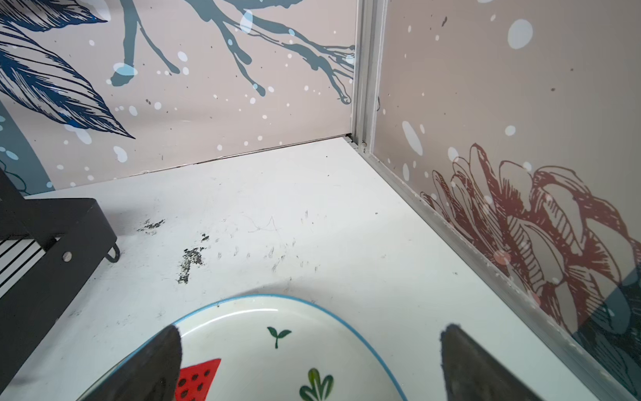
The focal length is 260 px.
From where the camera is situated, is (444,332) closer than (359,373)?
Yes

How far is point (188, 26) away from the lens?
15.13 inches

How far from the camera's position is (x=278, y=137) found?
0.526m

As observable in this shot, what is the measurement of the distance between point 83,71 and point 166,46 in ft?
0.409

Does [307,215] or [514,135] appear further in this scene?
[307,215]

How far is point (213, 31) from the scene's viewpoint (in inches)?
15.70

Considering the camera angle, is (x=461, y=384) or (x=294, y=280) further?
(x=294, y=280)

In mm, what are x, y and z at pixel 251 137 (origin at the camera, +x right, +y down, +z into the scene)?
(-137, -117, 507)

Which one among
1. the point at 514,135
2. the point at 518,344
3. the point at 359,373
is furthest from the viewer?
the point at 514,135

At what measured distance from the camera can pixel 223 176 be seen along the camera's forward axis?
1.385ft

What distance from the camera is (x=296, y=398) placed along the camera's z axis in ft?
0.550

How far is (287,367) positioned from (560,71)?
12.08 inches

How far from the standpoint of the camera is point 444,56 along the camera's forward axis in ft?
1.076

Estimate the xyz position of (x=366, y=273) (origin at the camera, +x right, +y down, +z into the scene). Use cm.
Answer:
(4.7, 7.1, 27.8)

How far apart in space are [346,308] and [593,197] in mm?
226

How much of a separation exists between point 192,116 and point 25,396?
380mm

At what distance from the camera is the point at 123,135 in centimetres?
42.9

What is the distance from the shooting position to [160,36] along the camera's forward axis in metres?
0.380

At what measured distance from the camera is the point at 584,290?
25.1 cm

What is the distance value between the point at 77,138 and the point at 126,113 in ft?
0.280

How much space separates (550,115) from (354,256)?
220mm

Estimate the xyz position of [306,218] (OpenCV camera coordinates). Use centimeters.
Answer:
(-1.9, 2.1, 34.4)

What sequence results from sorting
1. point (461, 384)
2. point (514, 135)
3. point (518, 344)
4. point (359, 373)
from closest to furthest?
point (461, 384) → point (359, 373) → point (518, 344) → point (514, 135)
